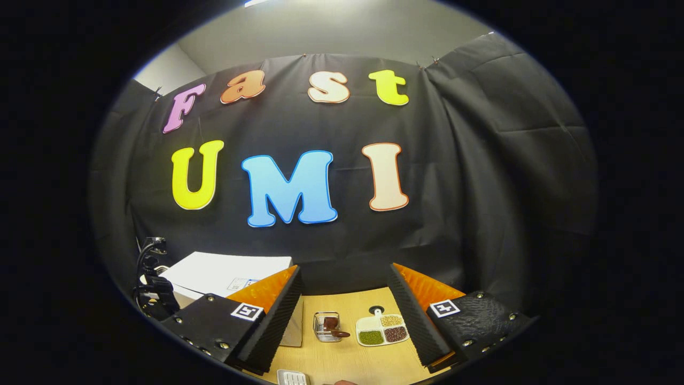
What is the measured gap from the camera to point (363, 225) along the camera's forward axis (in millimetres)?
634

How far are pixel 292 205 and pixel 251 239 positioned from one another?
22.9cm

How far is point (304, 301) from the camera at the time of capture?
0.527 metres

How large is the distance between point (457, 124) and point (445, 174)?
268mm

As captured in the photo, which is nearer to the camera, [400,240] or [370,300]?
[370,300]

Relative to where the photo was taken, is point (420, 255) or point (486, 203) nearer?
point (486, 203)

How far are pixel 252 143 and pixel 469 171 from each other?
2.826 ft

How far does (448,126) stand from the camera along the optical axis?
1.973 ft

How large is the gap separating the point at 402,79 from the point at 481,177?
2.124ft

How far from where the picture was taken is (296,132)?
1.929ft

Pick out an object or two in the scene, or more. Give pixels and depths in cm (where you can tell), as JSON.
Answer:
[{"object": "microwave", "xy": [224, 272], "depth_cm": 34.6}, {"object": "table", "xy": [347, 357]}, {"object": "spoon", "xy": [326, 327]}]

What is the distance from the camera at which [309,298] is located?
55.3 centimetres

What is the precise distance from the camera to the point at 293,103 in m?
0.574

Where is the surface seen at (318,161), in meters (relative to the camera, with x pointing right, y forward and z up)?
(-0.090, 0.612, 0.146)

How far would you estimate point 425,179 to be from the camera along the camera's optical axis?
25.42 inches

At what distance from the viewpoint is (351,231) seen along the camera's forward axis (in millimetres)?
629

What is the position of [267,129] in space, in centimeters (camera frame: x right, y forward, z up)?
(-28.7, 56.5, 29.3)
